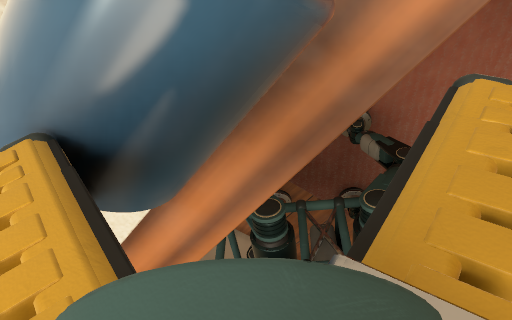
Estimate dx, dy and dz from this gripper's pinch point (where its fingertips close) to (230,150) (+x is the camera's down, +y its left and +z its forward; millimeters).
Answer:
(-2, 14, 114)

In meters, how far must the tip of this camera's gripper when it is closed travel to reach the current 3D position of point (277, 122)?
0.102

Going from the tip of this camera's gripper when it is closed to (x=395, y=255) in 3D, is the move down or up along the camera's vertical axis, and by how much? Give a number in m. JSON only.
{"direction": "down", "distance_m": 0.019}

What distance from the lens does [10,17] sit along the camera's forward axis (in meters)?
0.114

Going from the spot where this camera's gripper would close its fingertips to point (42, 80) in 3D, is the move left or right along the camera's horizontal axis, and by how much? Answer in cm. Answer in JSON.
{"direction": "left", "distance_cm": 5.9}

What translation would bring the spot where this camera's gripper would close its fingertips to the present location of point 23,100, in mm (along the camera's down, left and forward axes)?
(-14, 67, -3)

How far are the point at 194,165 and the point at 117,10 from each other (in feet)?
0.211

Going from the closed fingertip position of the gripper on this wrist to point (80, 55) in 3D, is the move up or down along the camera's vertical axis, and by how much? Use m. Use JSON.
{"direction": "up", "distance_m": 0.024}

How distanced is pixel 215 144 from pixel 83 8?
0.062 meters

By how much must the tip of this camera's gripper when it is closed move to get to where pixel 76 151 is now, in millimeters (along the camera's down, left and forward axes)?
(1, 54, 2)

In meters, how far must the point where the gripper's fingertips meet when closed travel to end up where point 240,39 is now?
0.033

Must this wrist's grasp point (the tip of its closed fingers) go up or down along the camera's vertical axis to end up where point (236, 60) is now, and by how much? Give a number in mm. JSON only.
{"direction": "up", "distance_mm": 24}

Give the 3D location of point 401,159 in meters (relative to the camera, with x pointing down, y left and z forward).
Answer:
(-0.001, -0.338, 0.904)

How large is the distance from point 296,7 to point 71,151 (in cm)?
7.9

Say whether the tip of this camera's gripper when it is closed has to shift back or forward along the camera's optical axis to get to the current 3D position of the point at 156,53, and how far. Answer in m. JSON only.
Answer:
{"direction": "back", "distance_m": 0.018}

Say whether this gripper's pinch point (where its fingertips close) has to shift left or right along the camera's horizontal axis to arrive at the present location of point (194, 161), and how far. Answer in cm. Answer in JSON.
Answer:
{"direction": "left", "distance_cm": 2.1}

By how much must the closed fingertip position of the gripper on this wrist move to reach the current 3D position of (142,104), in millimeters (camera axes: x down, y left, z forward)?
(-12, 31, -9)

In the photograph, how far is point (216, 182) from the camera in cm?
25.0

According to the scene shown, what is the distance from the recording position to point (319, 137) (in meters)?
0.224

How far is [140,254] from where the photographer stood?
30.2 centimetres
